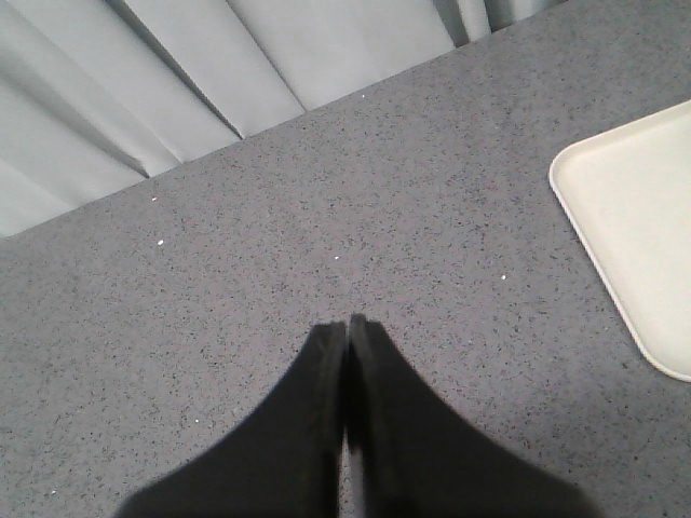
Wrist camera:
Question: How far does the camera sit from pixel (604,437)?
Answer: That's 34.9 centimeters.

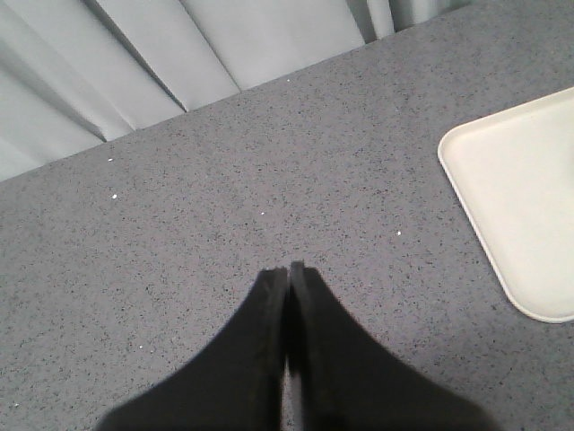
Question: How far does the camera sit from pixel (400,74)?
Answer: That's 56.2 centimeters.

